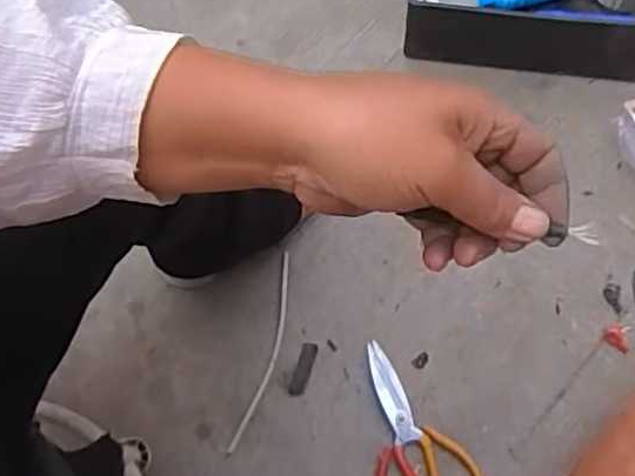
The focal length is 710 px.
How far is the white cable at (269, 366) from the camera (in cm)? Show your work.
Opposite edges: (289, 250), (230, 455)
Actual span ≈ 23.9 cm
Span in pixels = √((289 - 230)² + (455 - 250)²) = 213 px
Depth = focal length · actual span / span in pixels = 710 · 23.9 / 213 = 79.7 cm
